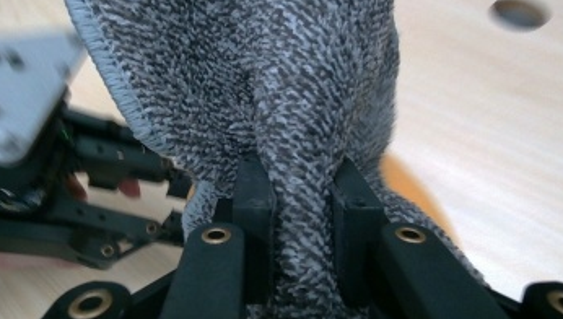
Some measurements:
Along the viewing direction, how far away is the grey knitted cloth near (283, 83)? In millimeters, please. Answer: ~80 mm
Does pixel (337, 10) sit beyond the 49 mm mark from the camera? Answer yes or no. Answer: yes
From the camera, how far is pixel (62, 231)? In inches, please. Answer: ~6.3 in
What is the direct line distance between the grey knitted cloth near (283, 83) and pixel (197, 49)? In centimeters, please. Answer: ~2.6 cm
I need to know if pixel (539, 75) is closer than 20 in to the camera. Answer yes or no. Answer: yes
